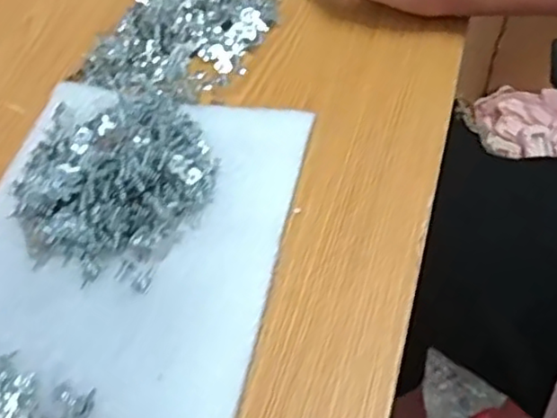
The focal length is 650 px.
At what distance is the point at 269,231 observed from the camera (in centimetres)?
38.0

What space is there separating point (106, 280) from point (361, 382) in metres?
0.150

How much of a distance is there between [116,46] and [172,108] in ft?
0.294

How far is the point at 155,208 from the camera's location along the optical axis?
0.380 metres

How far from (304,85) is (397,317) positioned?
0.186 metres

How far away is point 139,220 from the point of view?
1.234 feet

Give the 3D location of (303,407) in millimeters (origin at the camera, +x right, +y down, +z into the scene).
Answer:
(12, 98, 330)

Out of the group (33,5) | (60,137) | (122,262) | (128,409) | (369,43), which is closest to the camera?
(128,409)

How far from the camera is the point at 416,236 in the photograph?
377 mm

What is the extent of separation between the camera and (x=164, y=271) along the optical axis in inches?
14.54

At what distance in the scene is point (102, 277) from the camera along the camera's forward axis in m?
0.369

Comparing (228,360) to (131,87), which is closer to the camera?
(228,360)

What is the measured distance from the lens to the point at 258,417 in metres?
0.328

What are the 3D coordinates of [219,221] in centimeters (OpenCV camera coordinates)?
(-3.5, 0.7, 38.4)

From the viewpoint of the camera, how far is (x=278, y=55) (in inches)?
18.71

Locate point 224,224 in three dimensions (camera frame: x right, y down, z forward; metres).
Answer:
(-0.032, 0.009, 0.383)

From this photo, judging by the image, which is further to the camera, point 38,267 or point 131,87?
point 131,87

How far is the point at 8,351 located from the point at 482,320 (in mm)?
339

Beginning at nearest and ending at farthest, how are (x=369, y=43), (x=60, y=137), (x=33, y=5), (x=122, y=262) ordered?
(x=122, y=262), (x=60, y=137), (x=369, y=43), (x=33, y=5)

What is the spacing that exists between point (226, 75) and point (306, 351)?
218mm

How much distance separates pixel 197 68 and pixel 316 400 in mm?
255

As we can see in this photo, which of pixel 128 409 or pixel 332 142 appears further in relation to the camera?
pixel 332 142

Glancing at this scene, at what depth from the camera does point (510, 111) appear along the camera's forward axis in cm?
123.2
